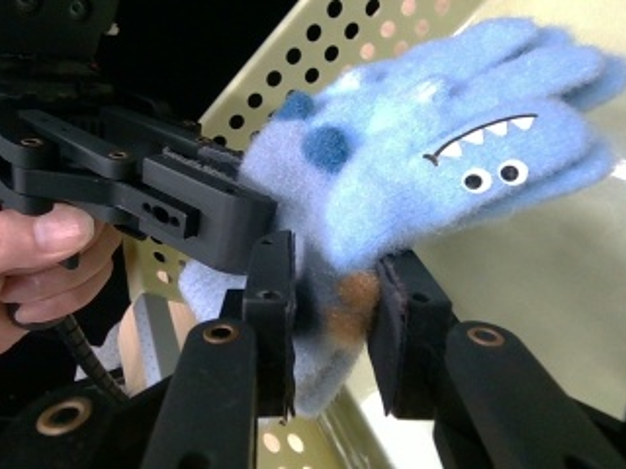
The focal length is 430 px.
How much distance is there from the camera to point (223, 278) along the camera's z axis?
5.10 inches

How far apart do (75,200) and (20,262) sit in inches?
1.83

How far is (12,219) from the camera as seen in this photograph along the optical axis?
13.5 cm

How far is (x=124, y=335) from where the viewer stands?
33.7 cm

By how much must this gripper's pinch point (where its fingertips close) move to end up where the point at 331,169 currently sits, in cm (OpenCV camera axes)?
(0.4, -2.4, 0.4)

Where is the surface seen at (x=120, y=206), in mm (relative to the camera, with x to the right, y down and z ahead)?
(-56, -8, 120)

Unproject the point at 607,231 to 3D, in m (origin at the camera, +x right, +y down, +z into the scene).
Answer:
(0.112, -0.001, 0.169)

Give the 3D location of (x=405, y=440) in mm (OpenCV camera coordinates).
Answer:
(39, 88, 184)

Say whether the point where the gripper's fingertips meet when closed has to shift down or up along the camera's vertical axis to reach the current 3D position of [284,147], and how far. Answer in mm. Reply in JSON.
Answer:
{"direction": "up", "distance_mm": 32}

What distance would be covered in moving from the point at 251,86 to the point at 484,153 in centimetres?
15.4

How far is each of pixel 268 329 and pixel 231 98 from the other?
0.590 ft

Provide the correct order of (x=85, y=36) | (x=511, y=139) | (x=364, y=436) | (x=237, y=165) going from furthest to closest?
(x=364, y=436) → (x=85, y=36) → (x=237, y=165) → (x=511, y=139)

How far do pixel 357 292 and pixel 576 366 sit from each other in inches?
4.60

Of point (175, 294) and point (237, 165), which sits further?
point (175, 294)

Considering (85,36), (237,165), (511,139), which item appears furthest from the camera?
(85,36)

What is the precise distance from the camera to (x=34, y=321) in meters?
0.182

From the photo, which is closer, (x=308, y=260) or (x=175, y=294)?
(x=308, y=260)

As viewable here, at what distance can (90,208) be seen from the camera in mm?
125

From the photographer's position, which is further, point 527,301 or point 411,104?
point 527,301

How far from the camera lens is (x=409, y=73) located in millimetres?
107

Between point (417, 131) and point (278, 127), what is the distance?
0.138ft

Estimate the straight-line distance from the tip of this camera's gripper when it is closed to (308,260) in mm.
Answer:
10

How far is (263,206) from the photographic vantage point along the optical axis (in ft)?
0.375

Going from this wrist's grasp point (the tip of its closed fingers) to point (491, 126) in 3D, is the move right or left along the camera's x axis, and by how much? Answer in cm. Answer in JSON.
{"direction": "right", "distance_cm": 3.9}

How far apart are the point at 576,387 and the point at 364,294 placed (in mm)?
116

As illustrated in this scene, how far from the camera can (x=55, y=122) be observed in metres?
0.125

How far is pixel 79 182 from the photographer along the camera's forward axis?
116mm
